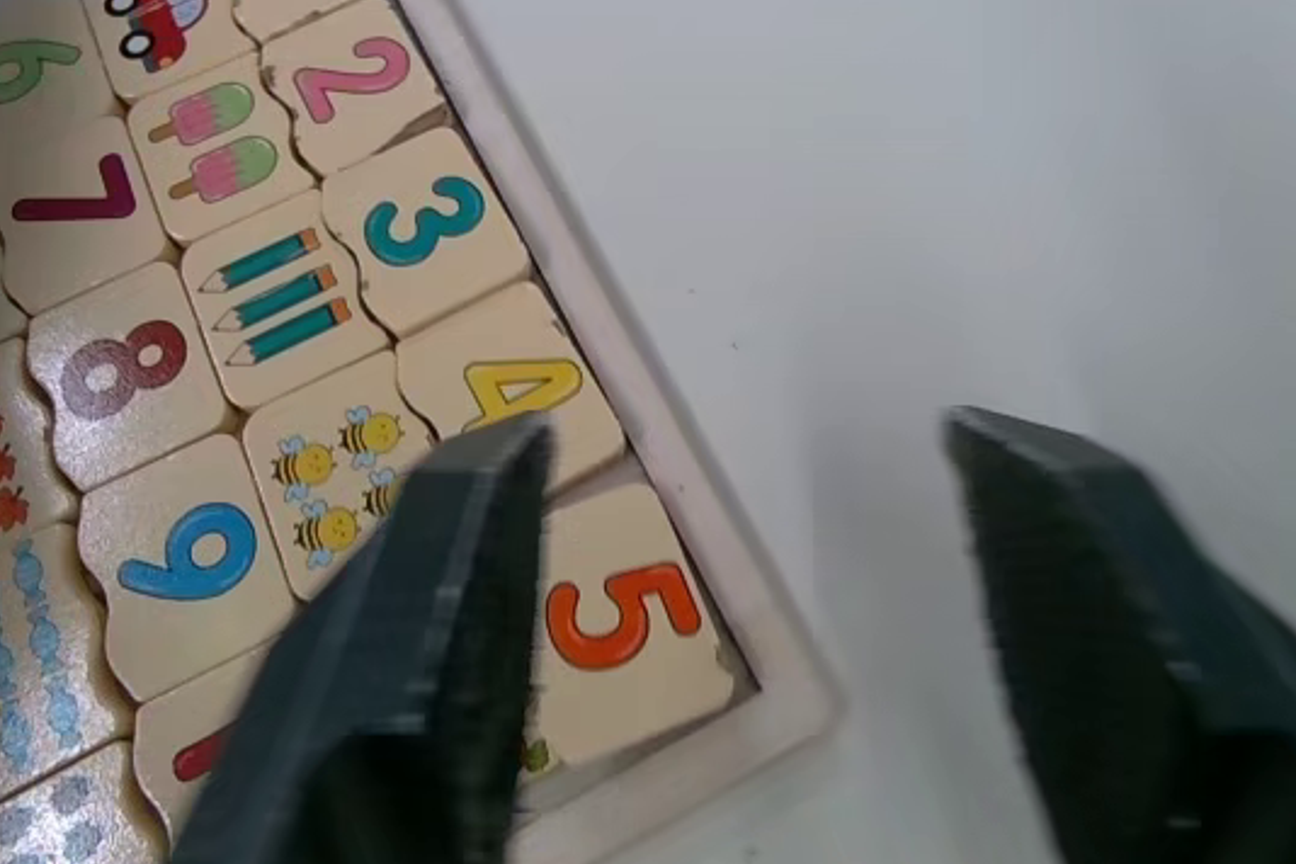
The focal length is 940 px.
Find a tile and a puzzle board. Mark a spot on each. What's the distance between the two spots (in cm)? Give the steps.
Tile: pixel (120, 362), depth ≈ 15.6 cm
Puzzle board: pixel (234, 241), depth ≈ 16.4 cm
Difference across the image ≈ 2.7 cm
Depth difference = 16.4 − 15.6 = 0.8 cm
Distance = √(difference across the image² + depth difference²) = √(2.7² + 0.8²) = 2.8 cm
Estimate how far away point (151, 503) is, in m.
0.147
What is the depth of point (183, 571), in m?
0.143
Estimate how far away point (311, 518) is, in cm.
14.5
